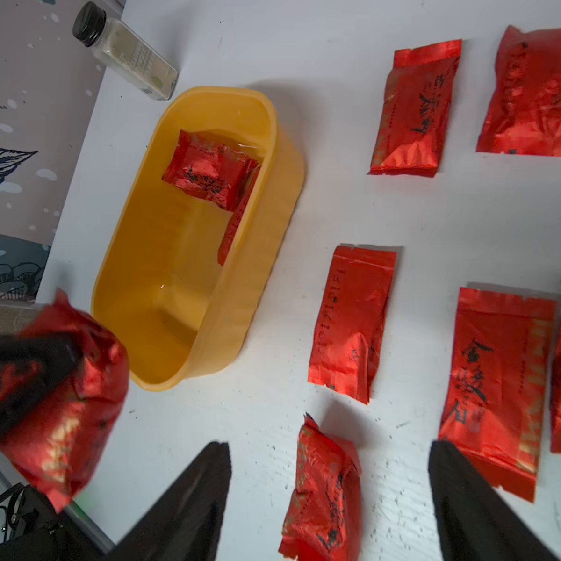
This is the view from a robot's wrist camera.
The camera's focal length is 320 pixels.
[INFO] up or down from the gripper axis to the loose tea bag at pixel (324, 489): down
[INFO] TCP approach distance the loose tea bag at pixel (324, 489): 0.066 meters
